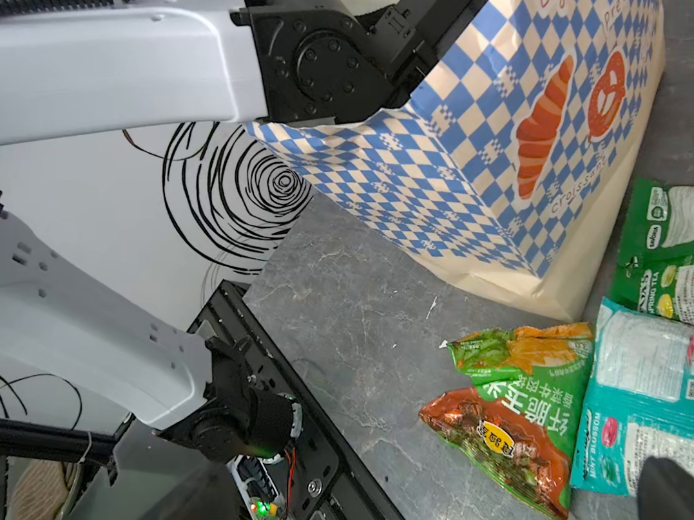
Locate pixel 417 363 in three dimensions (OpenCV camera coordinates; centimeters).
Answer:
(7.7, 10.1, 45.0)

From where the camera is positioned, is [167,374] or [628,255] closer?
[628,255]

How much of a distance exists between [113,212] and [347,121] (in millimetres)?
540

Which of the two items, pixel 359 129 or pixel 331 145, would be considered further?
pixel 331 145

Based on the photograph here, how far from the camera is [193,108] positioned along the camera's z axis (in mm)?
229

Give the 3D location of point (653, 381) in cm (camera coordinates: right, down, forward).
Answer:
(20.3, 7.7, 25.5)

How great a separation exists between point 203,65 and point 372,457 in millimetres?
365

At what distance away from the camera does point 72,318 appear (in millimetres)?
337

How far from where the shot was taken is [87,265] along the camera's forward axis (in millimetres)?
684

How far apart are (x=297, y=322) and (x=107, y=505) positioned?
374 millimetres

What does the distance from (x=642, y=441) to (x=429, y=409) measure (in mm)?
163

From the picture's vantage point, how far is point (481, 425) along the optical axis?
327 mm

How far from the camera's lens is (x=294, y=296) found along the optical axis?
25.22 inches

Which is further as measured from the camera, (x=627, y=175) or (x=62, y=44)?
(x=627, y=175)

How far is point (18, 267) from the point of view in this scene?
31.3cm

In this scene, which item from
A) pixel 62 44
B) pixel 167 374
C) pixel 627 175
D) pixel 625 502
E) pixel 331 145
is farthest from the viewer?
pixel 167 374

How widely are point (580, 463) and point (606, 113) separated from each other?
22.9 cm

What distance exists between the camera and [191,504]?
88 mm

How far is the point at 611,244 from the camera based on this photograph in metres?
0.354

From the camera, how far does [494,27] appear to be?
0.596 ft

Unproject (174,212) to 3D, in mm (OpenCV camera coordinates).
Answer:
(-245, -70, 709)

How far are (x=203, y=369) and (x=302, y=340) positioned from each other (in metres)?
0.179

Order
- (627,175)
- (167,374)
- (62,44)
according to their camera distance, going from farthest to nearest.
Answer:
(167,374), (627,175), (62,44)
